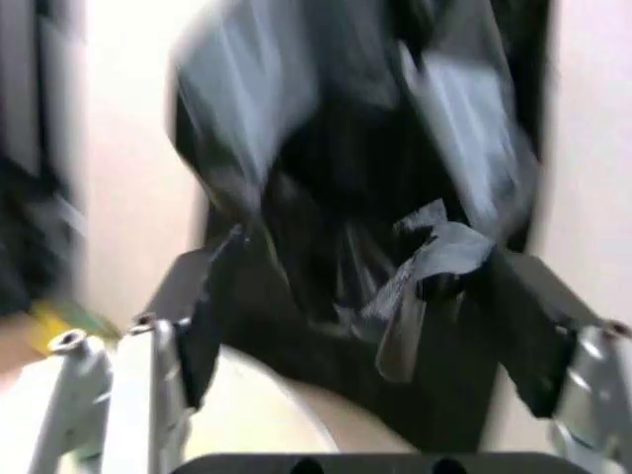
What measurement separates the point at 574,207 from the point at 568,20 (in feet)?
0.405

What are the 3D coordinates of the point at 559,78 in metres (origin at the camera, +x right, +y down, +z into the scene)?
(0.222, -0.107, 0.282)

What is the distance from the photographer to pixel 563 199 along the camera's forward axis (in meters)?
0.279

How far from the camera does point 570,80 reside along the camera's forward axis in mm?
277

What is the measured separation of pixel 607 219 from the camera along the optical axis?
26.4cm

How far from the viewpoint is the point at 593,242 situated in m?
0.268

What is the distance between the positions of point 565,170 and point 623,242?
6.1cm

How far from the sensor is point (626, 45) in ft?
0.843

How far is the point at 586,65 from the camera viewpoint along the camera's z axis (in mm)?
271

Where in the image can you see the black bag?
(355, 197)

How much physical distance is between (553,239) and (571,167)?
0.161ft

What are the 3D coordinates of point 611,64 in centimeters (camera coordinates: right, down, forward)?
(25.0, -10.8, 26.2)

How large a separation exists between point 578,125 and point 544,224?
6.8 cm

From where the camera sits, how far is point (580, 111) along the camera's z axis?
0.274 metres

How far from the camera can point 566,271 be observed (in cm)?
27.9
